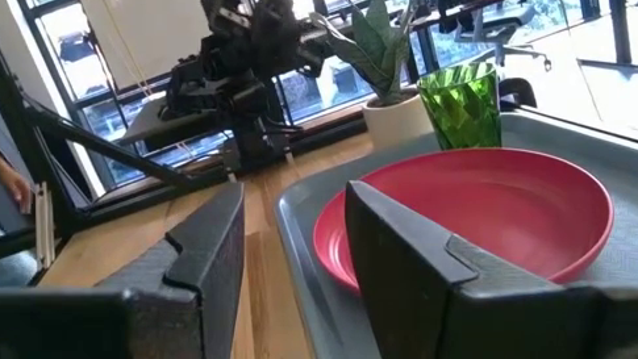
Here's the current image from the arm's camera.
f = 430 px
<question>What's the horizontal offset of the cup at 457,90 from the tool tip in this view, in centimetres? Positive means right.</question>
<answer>21.0</answer>
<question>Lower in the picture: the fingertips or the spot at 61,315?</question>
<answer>the spot at 61,315</answer>
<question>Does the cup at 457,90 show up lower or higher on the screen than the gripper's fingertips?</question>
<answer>higher</answer>
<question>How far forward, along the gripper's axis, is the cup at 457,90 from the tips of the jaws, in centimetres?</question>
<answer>37.0</answer>
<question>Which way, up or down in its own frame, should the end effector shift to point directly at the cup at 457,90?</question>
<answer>down</answer>
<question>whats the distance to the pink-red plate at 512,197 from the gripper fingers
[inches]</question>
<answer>15.6</answer>
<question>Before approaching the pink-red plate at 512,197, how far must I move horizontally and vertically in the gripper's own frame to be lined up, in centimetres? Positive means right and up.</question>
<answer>23.9, -15.9</answer>
